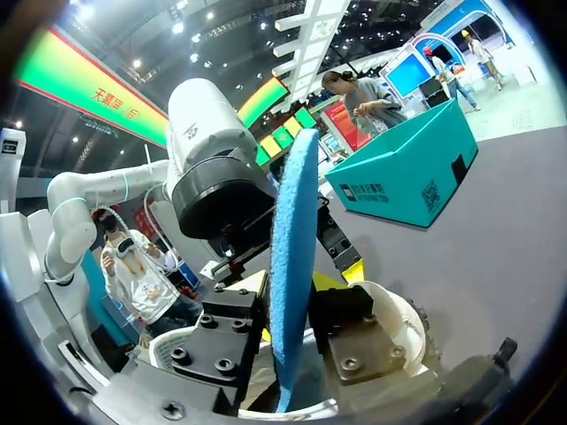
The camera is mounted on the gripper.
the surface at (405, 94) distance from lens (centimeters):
507
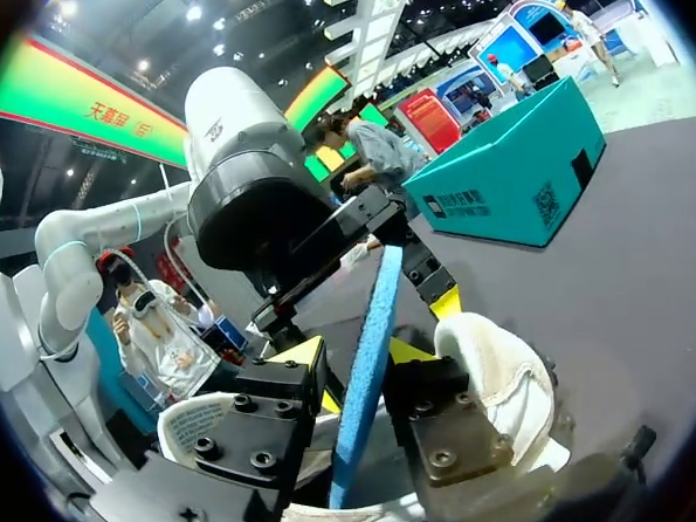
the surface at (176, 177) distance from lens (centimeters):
584
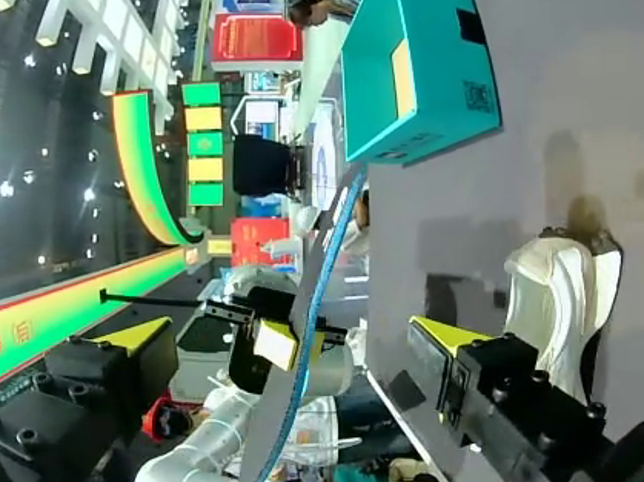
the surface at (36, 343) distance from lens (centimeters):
414
